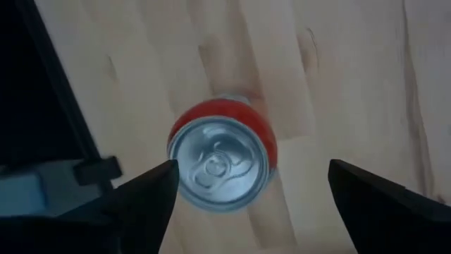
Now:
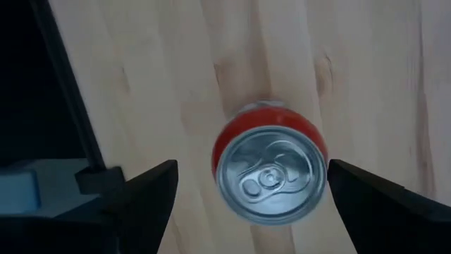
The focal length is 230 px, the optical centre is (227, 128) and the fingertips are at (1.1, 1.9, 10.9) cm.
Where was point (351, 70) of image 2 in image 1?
[335, 43]
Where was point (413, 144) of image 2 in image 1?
[403, 115]
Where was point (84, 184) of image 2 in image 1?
[82, 176]
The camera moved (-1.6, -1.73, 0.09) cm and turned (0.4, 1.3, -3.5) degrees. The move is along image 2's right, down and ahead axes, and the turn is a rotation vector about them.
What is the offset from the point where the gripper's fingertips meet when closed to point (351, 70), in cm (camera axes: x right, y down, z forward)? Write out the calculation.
Same point in image 1: (335, 43)
Lens distortion: small
Corrected for the turn = (335, 43) rotated by (-0.4, -1.3, 3.5) degrees = (333, 52)
Parallax in x = 333 − 351 = -18 px
Pixels from centre = 333 − 227 = 106 px
Depth = (focal length × move right − pixels from centre × move ahead) / parallax = (230 × (-1.6) − 106 × 0.09) / (-18) = (-368 − 9.54) / (-18) = -377.54 / (-18) = 21.0 cm
Right of the camera ≈ 11.5 cm
Down from the camera ≈ -5.3 cm
Offset = (right, down, depth) − fingertips = (11.5, -5.3, 21.0) − (1.1, 1.9, 10.9) = (10.4, -7.2, 10.1) cm
Between the fingers? no
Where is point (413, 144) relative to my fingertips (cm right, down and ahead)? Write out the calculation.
Same point in image 1: (403, 115)
Lens distortion: small
Corrected for the turn = (403, 115) rotated by (-0.4, -1.3, 3.5) degrees = (395, 127)
Parallax in x = 395 − 413 = -18 px
Pixels from centre = 395 − 227 = 168 px
Depth = (focal length × move right − pixels from centre × move ahead) / parallax = (230 × (-1.6) − 168 × 0.09) / (-18) = (-368 − 15.12) / (-18) = -383.12 / (-18) = 21.3 cm
Right of the camera ≈ 17.5 cm
Down from the camera ≈ 1.6 cm
Offset = (right, down, depth) − fingertips = (17.5, 1.6, 21.3) − (1.1, 1.9, 10.9) = (16.4, -0.3, 10.4) cm
Between the fingers? no
